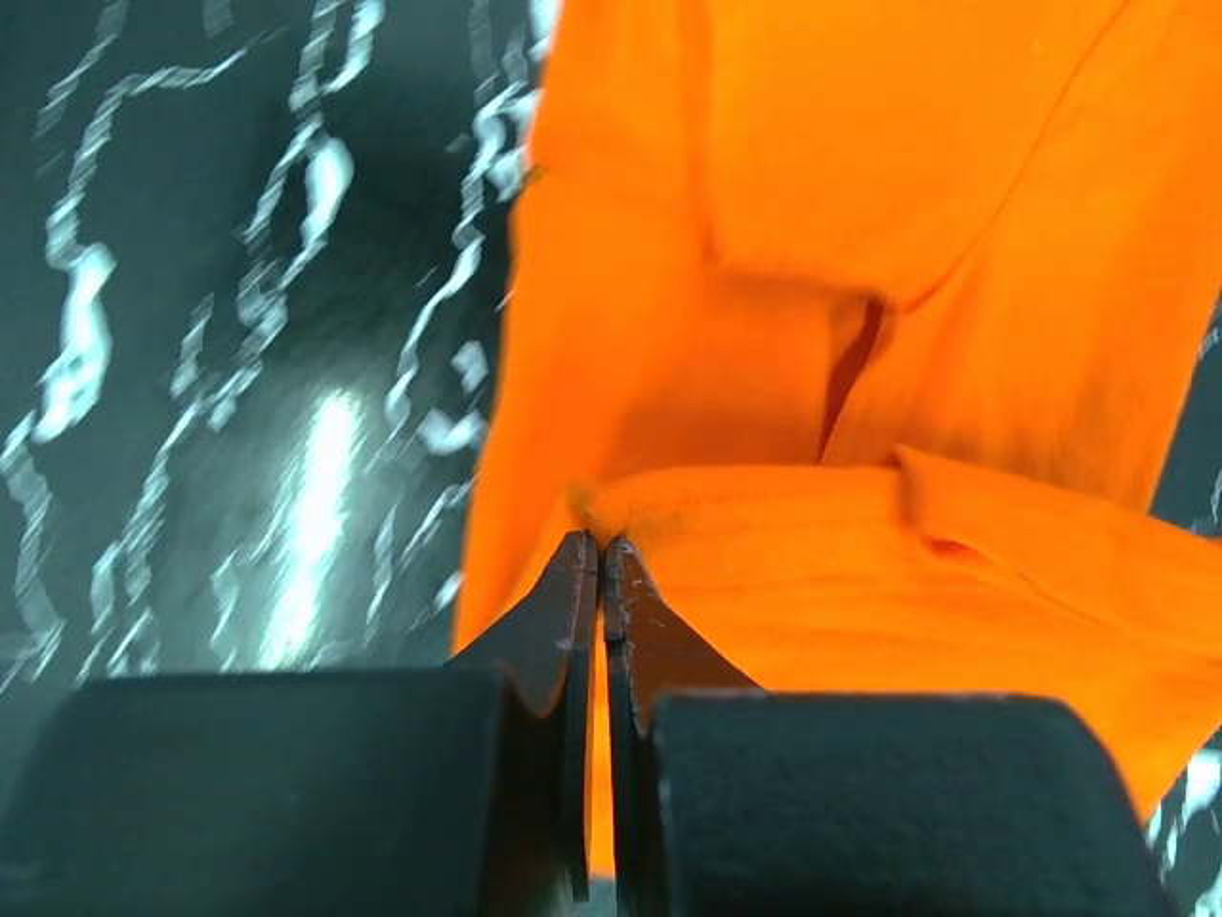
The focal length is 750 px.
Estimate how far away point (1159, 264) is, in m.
0.23
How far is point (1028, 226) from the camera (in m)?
0.22
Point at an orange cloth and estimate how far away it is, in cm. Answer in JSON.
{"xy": [871, 262], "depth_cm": 21.6}
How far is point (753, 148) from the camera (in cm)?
21.3
